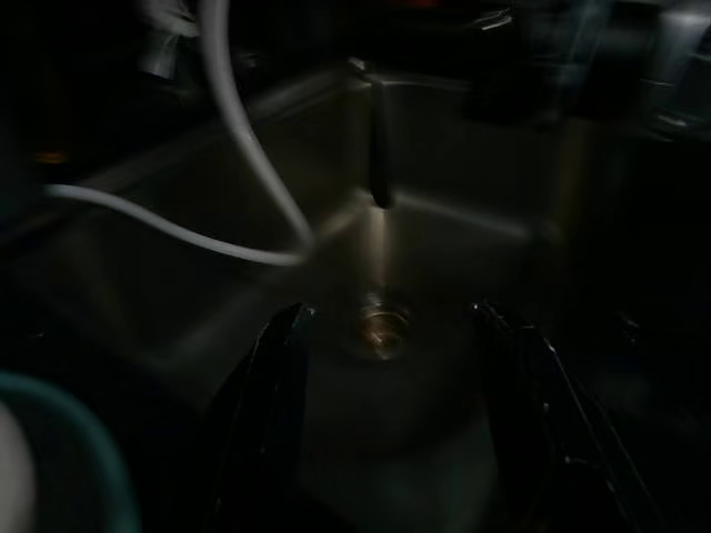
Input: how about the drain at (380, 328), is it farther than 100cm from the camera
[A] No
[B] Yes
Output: A
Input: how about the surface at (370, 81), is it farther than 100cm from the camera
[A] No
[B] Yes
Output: A
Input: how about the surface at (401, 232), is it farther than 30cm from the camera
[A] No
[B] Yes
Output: B
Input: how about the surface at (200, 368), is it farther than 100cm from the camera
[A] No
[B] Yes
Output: A
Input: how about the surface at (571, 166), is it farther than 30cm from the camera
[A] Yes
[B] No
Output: A
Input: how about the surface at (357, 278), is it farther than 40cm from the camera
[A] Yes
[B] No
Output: A
